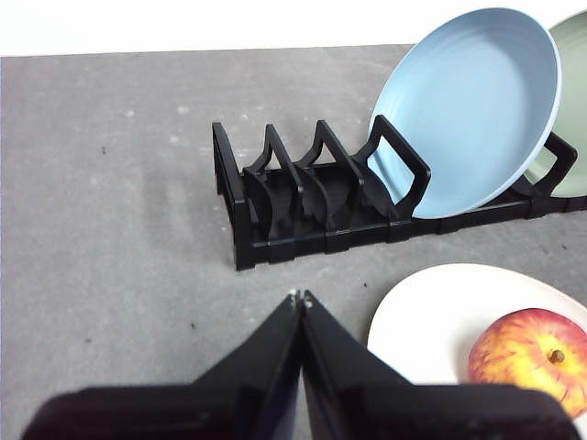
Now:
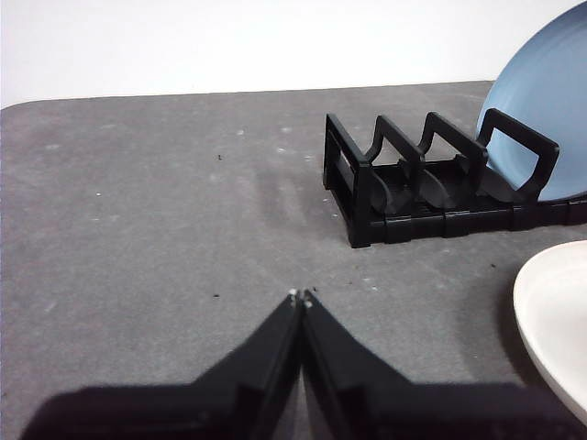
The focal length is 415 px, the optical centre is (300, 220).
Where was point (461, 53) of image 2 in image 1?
[373, 15]
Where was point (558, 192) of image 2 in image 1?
[431, 207]
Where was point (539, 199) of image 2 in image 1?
[413, 215]
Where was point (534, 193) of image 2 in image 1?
[409, 210]
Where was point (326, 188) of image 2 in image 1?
[218, 193]
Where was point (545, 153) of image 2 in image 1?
[419, 175]
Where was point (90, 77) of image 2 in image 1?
out of view
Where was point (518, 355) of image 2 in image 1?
hidden
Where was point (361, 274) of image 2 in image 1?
[241, 303]
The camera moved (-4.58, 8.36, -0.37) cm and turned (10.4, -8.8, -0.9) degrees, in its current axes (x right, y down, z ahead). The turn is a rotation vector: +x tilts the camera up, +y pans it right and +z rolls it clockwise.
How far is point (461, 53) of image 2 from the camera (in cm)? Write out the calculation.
In image 1: (373, 15)
Lens distortion: small
Without the rotation = (373, 15) rotated by (-10.4, 8.8, 0.9) degrees = (436, 98)
Parallax in y = 98 − 53 = 45 px
Pixels from centre = 98 − 220 = -122 px
Depth = (focal length × move down − pixels from centre × move ahead) / parallax = (415 × 8.36 − (-122) × (-0.37)) / 45 = (3469.4 − 45.14) / 45 = 3424.26 / 45 = 76.1 cm
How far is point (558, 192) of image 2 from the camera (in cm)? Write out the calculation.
In image 1: (431, 207)
Lens distortion: small
Without the rotation = (431, 207) rotated by (-10.4, 8.8, 0.9) degrees = (507, 287)
Parallax in y = 287 − 192 = 95 px
Pixels from centre = 287 − 220 = 67 px
Depth = (focal length × move down − pixels from centre × move ahead) / parallax = (415 × 8.36 − 67 × (-0.37)) / 95 = (3469.4 − (-24.79)) / 95 = 3494.19 / 95 = 36.8 cm
